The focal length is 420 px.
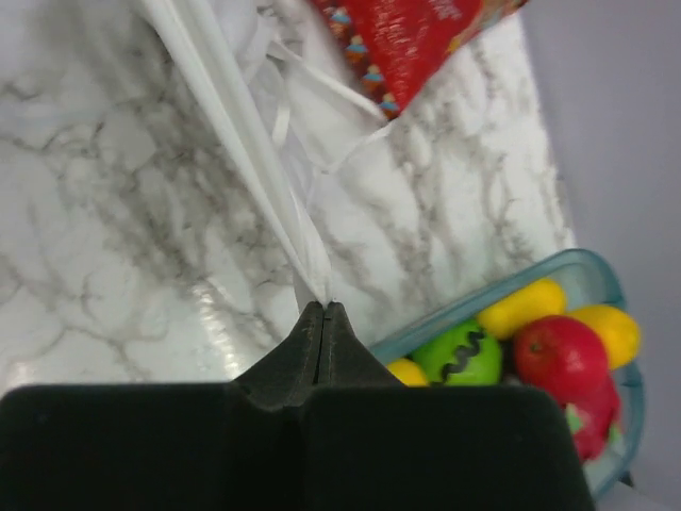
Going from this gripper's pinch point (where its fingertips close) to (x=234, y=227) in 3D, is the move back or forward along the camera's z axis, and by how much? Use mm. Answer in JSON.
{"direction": "forward", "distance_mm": 179}

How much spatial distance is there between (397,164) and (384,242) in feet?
0.24

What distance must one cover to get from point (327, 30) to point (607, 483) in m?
0.51

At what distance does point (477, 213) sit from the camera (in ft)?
1.42

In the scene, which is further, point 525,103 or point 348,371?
point 525,103

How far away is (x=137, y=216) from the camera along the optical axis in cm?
29.9

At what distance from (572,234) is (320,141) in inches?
13.06

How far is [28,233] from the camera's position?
0.27 meters

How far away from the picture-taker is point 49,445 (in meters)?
0.03

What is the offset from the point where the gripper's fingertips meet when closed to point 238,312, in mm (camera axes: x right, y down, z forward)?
(-77, 24, 182)

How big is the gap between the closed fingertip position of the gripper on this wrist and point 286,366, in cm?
6.0

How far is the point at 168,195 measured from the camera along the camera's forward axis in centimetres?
30.7

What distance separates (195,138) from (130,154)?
0.05m

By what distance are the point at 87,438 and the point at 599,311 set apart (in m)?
0.45

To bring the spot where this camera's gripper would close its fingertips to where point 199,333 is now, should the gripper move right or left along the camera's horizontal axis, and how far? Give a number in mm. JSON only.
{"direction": "left", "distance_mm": 104}

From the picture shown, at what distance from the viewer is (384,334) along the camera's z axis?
38.8 centimetres

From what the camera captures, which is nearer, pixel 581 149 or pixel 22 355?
pixel 22 355

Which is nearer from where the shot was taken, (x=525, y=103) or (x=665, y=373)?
(x=525, y=103)

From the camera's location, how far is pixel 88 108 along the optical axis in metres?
0.28

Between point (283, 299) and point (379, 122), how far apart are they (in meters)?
0.18

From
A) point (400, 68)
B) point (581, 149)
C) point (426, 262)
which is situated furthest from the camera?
point (581, 149)

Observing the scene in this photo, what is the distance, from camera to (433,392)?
3.4 centimetres

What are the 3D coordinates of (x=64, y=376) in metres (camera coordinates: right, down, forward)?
(-0.191, 0.081, 0.282)

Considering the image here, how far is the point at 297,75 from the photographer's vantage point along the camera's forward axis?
1.140 feet

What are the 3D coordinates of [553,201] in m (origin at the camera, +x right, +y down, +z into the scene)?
(0.243, -0.065, 0.480)

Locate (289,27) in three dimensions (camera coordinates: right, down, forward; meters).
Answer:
(-0.044, -0.191, 0.344)

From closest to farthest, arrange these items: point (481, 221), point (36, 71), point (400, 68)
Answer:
point (36, 71), point (400, 68), point (481, 221)
